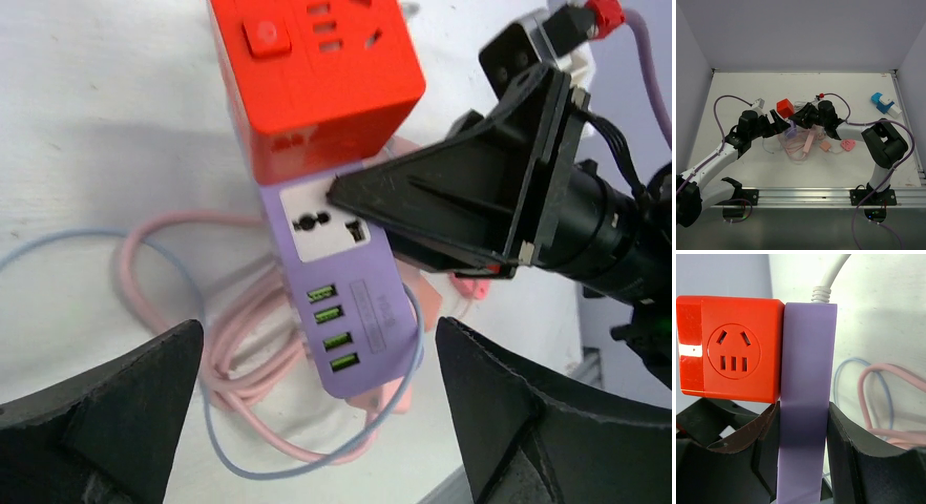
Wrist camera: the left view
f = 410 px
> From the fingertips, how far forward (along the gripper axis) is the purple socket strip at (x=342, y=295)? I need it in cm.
2.6 centimetres
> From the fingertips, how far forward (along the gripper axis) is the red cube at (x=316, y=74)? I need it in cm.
4.0 centimetres
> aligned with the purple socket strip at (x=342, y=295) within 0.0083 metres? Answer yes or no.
No
